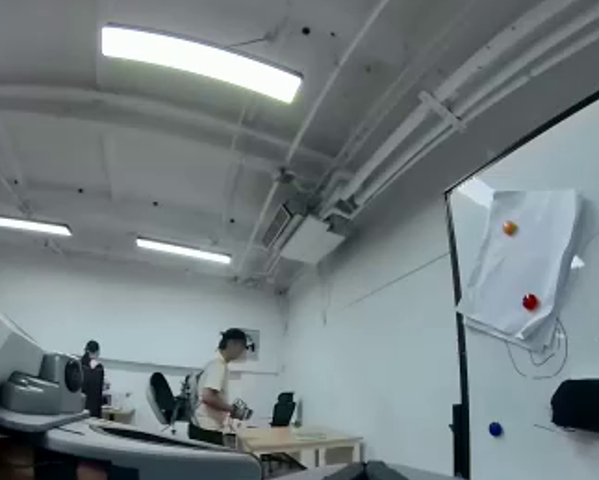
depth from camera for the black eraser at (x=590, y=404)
20.6 centimetres, roughly.
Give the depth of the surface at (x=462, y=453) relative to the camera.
40.2 centimetres, roughly.
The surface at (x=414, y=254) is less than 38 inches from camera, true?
Nope
